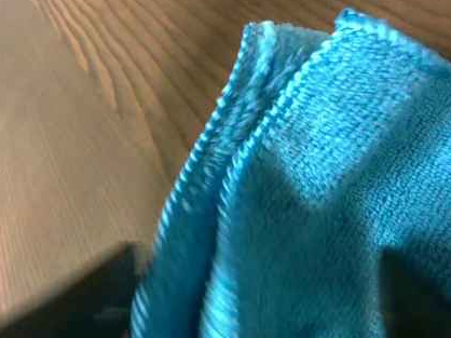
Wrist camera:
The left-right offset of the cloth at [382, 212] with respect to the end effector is 4.2 centimeters to the right.
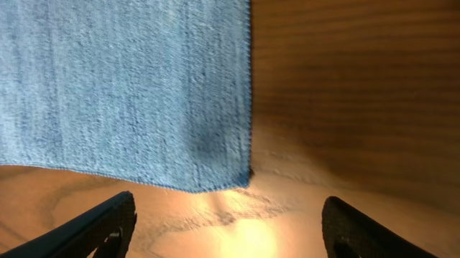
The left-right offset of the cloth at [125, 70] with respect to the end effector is 6.4 centimeters to the left.
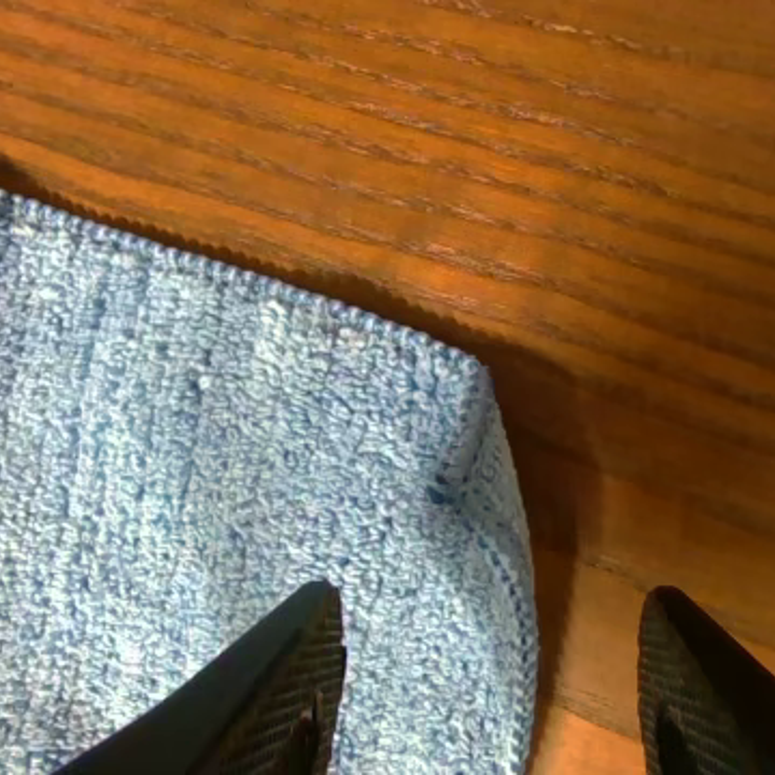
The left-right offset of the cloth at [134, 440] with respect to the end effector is 6.3 centimeters to the left.
